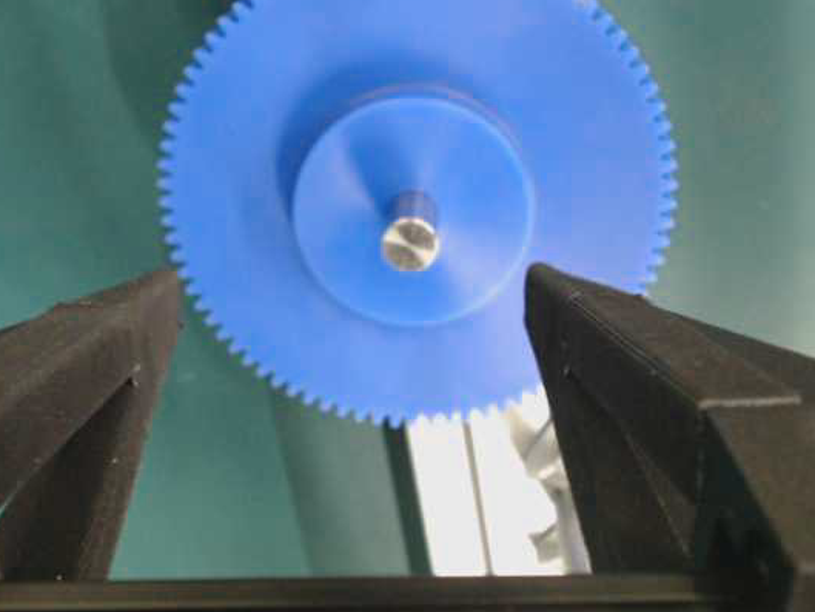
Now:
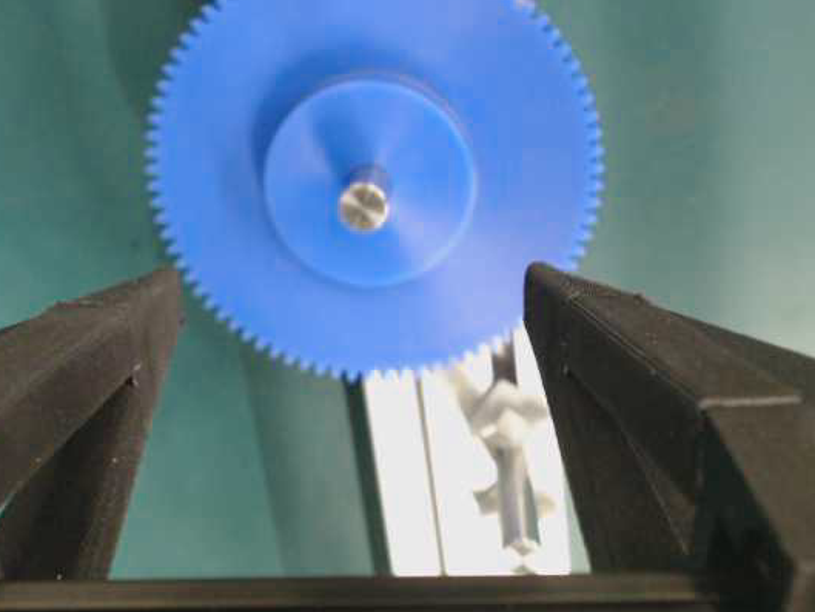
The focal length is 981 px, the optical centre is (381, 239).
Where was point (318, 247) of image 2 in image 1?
[356, 286]
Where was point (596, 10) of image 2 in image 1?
[655, 1]
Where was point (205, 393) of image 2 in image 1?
[231, 432]
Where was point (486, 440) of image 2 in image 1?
[544, 480]
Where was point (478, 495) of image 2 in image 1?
[535, 538]
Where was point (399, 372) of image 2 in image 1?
[449, 416]
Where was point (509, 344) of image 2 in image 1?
hidden
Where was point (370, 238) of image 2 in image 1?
[417, 277]
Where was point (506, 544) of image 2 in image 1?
hidden
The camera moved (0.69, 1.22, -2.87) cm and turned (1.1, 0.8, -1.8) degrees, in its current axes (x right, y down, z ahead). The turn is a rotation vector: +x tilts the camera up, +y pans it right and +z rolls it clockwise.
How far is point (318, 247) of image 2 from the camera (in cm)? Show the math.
In image 1: (356, 286)
Lens distortion: small
With the camera's turn undone = (356, 286) rotated by (-1.1, -0.8, 1.8) degrees = (340, 304)
Parallax in y = 304 - 247 = 57 px
Pixels from centre = 304 - 239 = 65 px
Depth = (focal length * move down - pixels from centre * move ahead) / parallax = (981 * 1.22 - 65 * (-2.87)) / 57 = (1196.82 - (-186.55)) / 57 = 1383.37 / 57 = 24.3 cm
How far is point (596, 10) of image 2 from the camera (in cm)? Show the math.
In image 1: (655, 1)
Lens distortion: small
With the camera's turn undone = (655, 1) rotated by (-1.1, -0.8, 1.8) degrees = (646, 30)
Parallax in x = 646 - 596 = 50 px
Pixels from centre = 646 - 381 = 265 px
Depth = (focal length * move right - pixels from centre * move ahead) / parallax = (981 * 0.69 - 265 * (-2.87)) / 50 = (676.89 - (-760.55)) / 50 = 1437.44 / 50 = 28.7 cm
